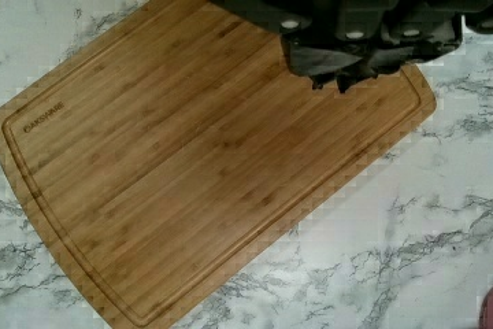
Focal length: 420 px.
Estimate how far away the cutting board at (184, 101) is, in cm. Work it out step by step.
Real size ≈ 29.4 cm
Endpoints: (120, 21), (288, 229)
Size in the image = √((288 - 120)² + (229 - 21)²) = 267 px
Distance = focal length × real size / size in the image = 420 × 29.4 / 267 = 46.2 cm
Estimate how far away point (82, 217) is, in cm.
43.3
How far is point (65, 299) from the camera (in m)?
0.424
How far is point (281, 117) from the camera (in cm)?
44.8
